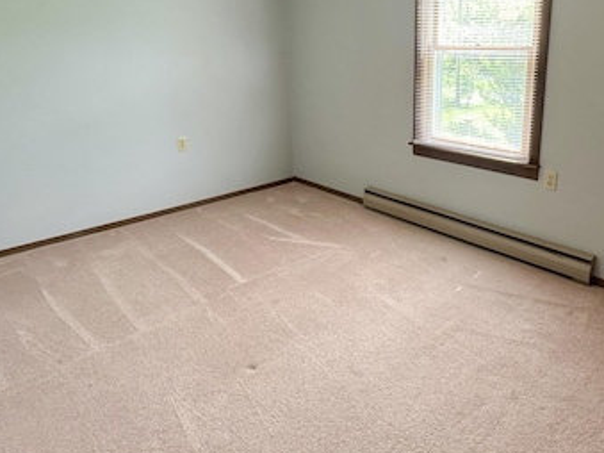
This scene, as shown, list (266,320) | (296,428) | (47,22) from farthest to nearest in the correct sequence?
(47,22)
(266,320)
(296,428)

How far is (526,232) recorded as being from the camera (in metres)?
2.67

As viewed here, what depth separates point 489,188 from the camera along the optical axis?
2809 millimetres

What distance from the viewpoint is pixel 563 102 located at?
224cm

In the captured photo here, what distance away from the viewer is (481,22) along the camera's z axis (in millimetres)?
2547

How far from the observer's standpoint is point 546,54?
2222mm

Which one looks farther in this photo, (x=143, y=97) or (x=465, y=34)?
(x=143, y=97)

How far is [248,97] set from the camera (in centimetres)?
408

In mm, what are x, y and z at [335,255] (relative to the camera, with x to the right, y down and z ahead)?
(243, 168, 3006)

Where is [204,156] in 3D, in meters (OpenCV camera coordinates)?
(-0.77, -0.61, 4.02)

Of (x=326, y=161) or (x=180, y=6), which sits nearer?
(x=180, y=6)

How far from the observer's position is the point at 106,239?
3.53 metres

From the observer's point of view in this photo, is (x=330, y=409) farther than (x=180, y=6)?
No

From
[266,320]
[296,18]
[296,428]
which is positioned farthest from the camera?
[296,18]

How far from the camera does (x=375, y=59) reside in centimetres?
332

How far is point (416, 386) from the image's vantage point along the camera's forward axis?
1901 millimetres

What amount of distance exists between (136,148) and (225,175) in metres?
0.77

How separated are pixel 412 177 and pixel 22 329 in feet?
7.77

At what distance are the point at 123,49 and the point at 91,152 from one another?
29.7 inches

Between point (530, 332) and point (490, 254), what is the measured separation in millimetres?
778

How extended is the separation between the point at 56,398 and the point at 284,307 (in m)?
0.95

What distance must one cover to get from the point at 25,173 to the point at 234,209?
1.36 meters

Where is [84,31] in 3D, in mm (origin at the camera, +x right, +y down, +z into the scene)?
(-1402, -1319, 3239)
